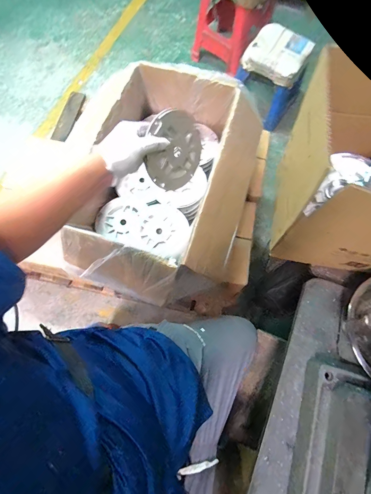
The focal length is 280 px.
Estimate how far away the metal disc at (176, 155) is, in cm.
50.0
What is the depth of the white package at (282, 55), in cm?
130.9
